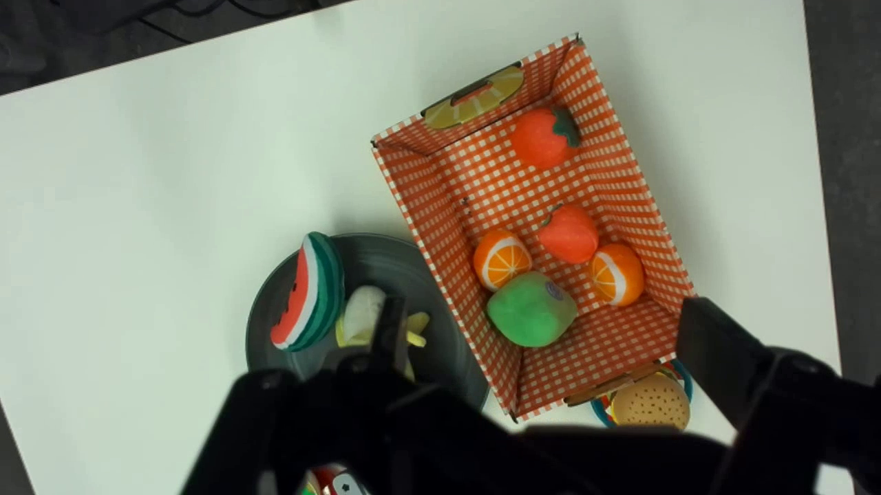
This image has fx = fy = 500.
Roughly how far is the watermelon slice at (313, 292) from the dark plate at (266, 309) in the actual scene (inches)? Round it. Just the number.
4

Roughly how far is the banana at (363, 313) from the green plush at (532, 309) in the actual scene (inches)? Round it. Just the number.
6

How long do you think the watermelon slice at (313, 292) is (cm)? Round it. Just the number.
11

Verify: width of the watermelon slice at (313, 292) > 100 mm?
No

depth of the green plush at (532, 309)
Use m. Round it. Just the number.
0.42

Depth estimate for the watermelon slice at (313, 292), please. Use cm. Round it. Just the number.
46

